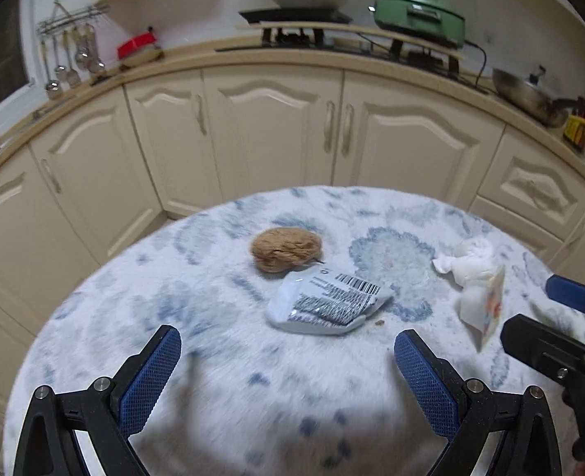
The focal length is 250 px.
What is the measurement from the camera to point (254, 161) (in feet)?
2.549

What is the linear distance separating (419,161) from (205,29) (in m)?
1.240

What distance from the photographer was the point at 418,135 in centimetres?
51.2

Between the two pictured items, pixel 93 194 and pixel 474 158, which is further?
pixel 93 194

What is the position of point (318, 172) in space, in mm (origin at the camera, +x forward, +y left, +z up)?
(711, -73, 182)

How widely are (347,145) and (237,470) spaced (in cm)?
65.2

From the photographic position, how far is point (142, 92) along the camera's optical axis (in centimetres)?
70.7

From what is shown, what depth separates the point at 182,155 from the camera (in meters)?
0.883

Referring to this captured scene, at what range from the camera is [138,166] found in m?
0.814

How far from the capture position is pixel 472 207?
1.839ft

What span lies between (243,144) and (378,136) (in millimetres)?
397

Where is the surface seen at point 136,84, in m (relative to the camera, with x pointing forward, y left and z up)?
(0.667, 0.533, 0.542)

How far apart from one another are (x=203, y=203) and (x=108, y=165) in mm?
444

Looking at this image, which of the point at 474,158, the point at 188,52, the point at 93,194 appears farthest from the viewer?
the point at 188,52

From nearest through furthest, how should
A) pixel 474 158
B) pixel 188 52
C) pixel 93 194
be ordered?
pixel 474 158 → pixel 93 194 → pixel 188 52

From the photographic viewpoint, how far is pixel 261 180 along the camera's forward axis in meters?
0.822

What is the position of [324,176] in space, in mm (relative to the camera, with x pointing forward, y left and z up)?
(714, -90, 171)

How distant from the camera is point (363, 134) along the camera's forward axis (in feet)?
1.883

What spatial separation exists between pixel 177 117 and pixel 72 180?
0.409m

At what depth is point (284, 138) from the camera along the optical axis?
2.206 feet

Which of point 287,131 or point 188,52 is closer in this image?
point 287,131

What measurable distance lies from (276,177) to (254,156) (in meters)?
0.094

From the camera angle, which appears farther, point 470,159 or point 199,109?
point 199,109
